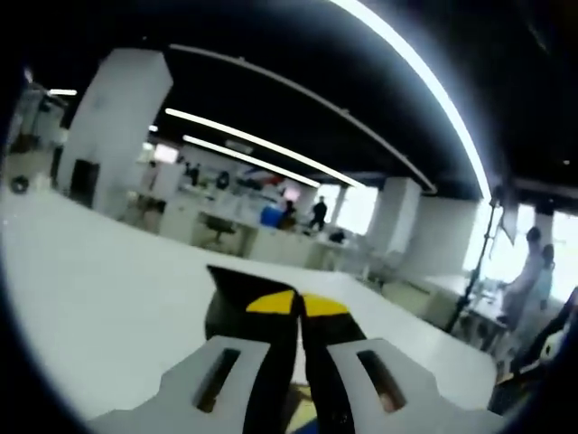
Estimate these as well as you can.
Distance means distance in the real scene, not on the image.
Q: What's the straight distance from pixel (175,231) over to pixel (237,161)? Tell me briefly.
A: Close to 16.9 ft.
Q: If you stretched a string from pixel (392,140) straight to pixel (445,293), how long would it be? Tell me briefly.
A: approx 9.5 ft
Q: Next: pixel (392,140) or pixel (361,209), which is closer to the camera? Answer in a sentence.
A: That's pixel (392,140).
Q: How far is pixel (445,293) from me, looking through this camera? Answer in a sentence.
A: I'd say 4.8 ft.
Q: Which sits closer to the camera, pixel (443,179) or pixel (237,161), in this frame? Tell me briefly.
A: Pixel (443,179), it seems.
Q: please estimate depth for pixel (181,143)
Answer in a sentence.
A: I'd estimate 18.3 ft.
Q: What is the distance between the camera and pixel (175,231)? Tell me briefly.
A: 6.1 ft, roughly.
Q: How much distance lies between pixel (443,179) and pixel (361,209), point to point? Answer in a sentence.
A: The distance is about 10.1 ft.
